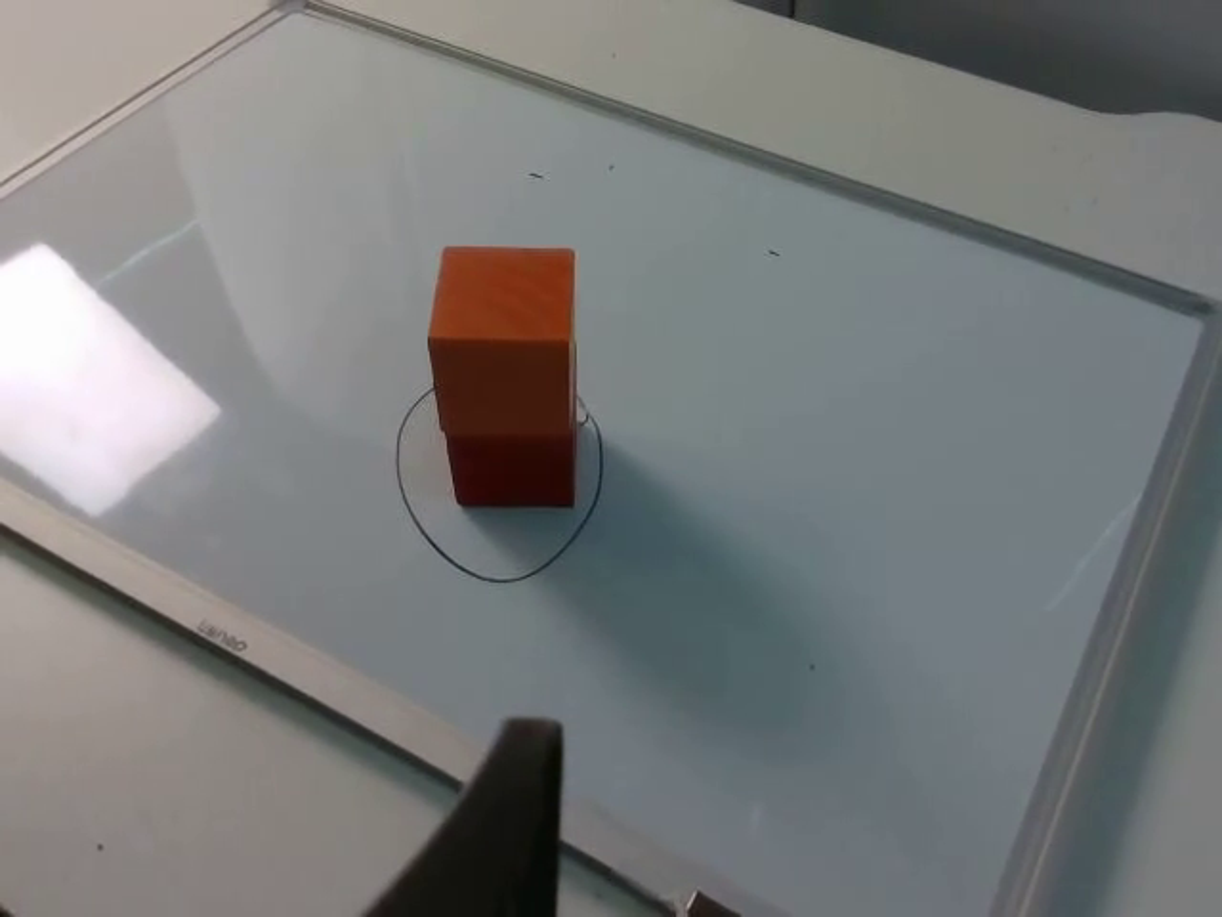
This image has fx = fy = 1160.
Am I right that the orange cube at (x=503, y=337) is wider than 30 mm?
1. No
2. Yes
2.
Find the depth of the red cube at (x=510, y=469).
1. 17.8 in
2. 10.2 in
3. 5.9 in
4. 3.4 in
1.
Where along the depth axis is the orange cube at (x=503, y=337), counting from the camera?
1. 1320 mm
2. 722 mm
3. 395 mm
3.
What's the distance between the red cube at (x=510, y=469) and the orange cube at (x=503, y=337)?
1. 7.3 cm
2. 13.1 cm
1.
